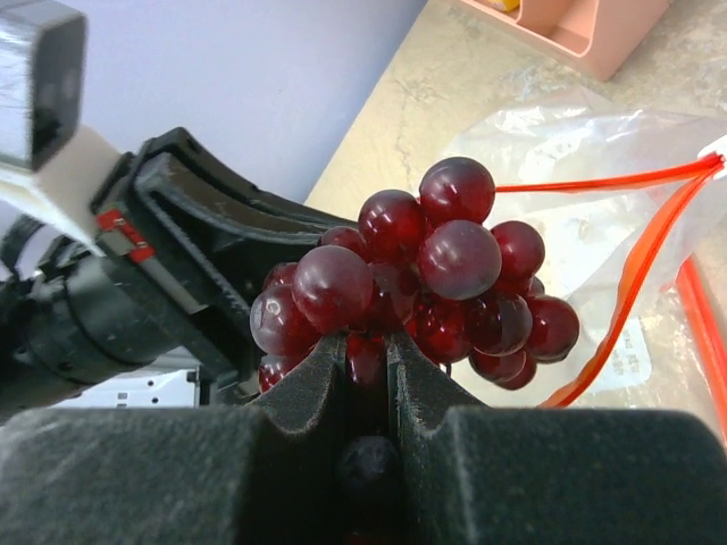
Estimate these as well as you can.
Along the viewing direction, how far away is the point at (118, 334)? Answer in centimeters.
roughly 17.7cm

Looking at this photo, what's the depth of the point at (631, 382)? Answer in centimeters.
roughly 29.8cm

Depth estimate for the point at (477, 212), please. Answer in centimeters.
roughly 12.5cm

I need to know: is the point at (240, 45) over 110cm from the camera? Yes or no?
no

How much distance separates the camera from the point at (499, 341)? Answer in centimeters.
roughly 12.5cm

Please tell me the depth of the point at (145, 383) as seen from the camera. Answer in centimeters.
roughly 44.0cm

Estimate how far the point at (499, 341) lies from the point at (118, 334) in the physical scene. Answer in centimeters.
roughly 14.7cm

